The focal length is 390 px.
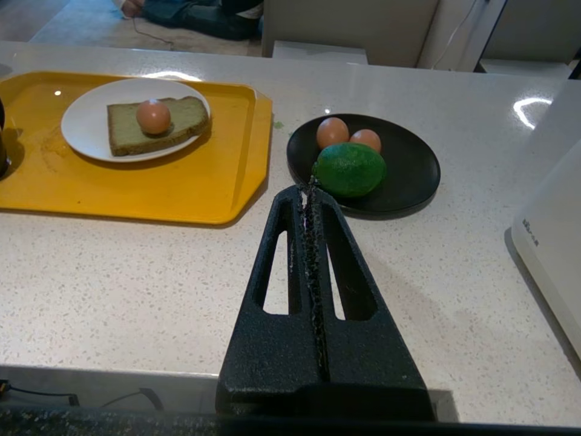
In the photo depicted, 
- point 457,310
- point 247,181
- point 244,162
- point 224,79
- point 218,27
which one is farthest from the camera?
point 218,27

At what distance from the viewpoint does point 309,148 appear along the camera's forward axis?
53.9 centimetres

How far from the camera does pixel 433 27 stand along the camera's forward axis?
77.80 inches

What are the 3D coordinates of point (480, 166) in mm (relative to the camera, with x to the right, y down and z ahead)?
(265, -72, 568)

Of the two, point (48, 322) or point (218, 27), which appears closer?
point (48, 322)

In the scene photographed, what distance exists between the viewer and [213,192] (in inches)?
18.82

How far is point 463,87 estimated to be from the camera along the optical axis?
0.72 metres

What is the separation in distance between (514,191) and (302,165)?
28.5 centimetres

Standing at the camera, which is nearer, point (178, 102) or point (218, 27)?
point (178, 102)

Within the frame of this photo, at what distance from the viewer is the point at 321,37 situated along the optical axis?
205.2cm

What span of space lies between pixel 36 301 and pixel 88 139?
23.7cm

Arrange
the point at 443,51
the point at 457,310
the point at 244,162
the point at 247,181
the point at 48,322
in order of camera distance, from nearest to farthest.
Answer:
the point at 48,322
the point at 457,310
the point at 247,181
the point at 244,162
the point at 443,51

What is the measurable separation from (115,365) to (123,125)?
0.32m

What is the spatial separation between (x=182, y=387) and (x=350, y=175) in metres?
0.28

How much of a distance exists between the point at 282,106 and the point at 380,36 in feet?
5.54

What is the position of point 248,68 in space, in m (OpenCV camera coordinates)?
(-0.076, -0.266, 0.697)

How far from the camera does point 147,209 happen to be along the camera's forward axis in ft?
1.47

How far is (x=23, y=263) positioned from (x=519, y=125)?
722 mm

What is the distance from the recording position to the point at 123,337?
1.136 ft

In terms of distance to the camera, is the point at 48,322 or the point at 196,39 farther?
the point at 196,39

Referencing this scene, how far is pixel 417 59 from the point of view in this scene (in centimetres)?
215.6

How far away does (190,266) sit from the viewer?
1.329ft

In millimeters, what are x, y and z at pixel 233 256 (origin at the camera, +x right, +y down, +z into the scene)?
(-61, 41, 420)
